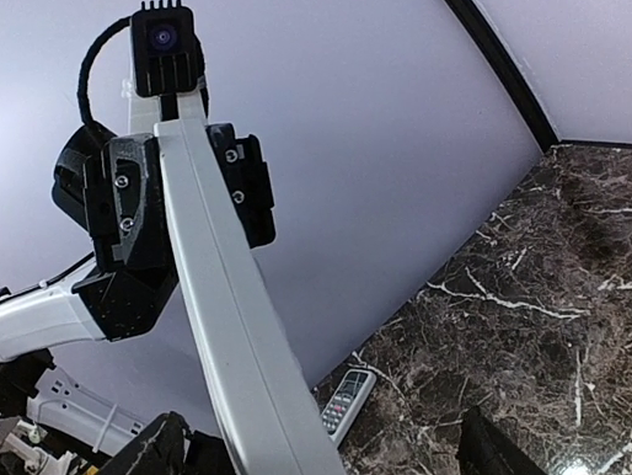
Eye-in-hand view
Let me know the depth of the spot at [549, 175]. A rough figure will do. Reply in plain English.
That's 614 mm.

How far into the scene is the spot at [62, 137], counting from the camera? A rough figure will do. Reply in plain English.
Maybe 523 mm.

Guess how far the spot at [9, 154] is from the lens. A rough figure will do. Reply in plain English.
The camera is 505 mm from the spot at [9, 154].

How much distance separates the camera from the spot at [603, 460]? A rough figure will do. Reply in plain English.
Its depth is about 265 mm.

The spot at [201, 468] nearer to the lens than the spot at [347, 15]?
Yes.

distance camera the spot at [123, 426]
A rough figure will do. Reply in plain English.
Depth: 412 mm.

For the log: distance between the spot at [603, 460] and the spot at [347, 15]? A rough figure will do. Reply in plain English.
653 mm

